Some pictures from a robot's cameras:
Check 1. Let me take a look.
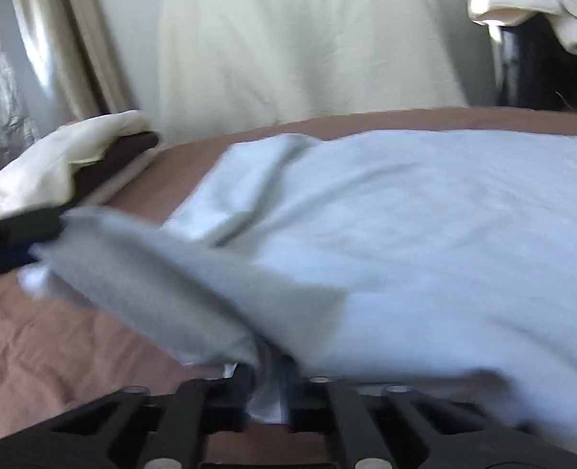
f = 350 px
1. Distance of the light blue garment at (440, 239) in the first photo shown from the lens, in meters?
approximately 0.25 metres
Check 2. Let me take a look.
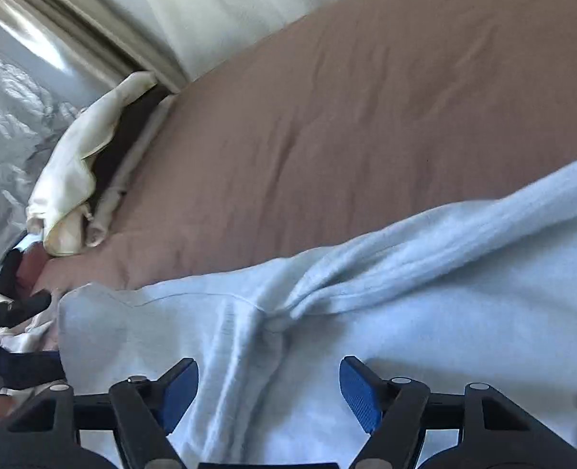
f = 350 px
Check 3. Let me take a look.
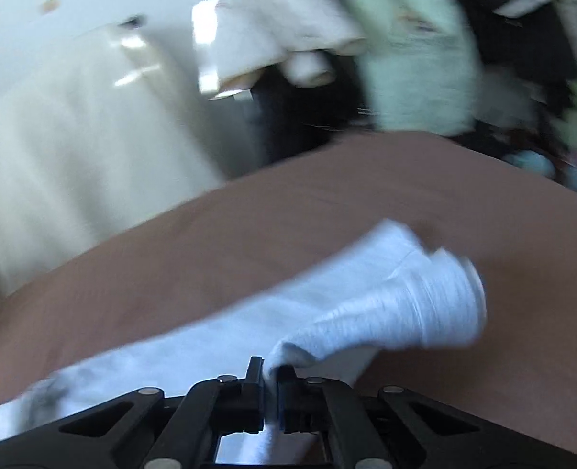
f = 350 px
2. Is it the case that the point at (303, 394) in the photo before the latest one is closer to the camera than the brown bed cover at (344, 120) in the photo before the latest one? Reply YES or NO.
YES
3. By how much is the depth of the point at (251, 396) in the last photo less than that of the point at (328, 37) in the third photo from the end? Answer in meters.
0.69 metres
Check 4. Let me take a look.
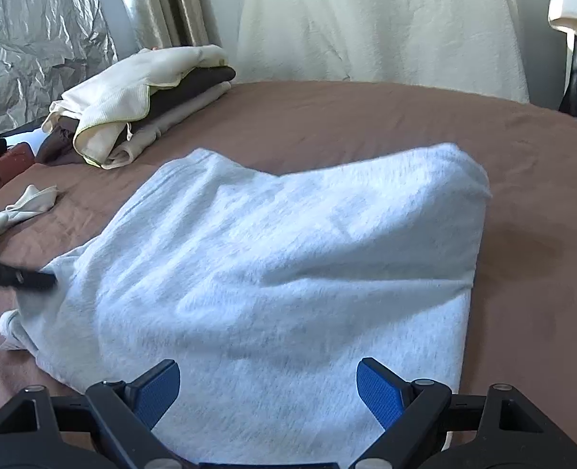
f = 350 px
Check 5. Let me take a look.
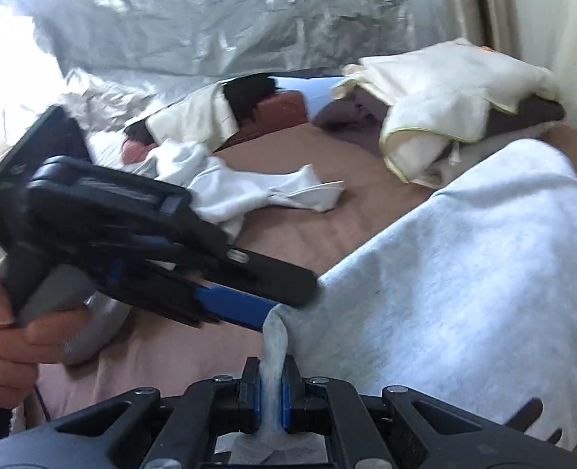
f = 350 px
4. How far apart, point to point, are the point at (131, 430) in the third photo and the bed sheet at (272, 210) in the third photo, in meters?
approximately 0.49 metres
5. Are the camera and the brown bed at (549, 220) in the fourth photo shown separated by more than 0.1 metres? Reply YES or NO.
YES
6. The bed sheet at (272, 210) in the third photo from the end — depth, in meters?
approximately 0.55 metres
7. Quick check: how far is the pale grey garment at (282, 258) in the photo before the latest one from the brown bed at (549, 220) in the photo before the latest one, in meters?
approximately 0.27 metres
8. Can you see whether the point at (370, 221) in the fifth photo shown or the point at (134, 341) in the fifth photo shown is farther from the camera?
the point at (370, 221) in the fifth photo shown
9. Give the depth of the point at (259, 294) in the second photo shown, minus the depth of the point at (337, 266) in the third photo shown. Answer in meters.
-0.17 metres
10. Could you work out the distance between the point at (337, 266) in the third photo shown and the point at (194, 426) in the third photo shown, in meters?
approximately 0.29 metres
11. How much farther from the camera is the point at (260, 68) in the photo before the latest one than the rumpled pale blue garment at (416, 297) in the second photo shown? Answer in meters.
0.89 metres
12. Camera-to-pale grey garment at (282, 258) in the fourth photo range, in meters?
approximately 0.21 metres
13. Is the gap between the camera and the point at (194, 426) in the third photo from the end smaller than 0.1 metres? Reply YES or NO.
YES
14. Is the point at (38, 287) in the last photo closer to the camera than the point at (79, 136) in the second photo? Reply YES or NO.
YES
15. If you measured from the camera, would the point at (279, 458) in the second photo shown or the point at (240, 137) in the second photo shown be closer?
the point at (279, 458) in the second photo shown
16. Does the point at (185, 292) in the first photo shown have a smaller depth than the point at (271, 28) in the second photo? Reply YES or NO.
YES
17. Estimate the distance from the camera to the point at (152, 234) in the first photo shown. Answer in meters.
approximately 0.13 metres
